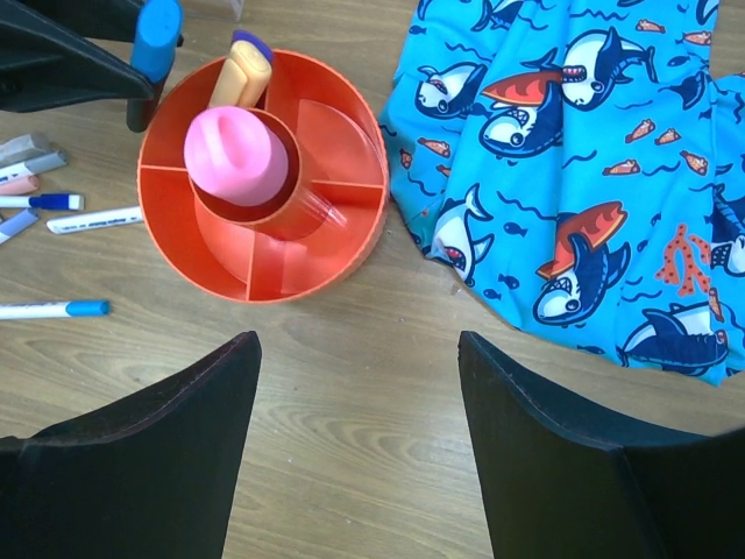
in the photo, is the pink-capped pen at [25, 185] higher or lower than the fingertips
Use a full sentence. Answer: In the photo, the pink-capped pen at [25, 185] appears higher than the fingertips.
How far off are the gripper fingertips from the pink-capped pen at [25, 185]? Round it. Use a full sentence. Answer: The pink-capped pen at [25, 185] lies roughly 15 inches from the fingertips.
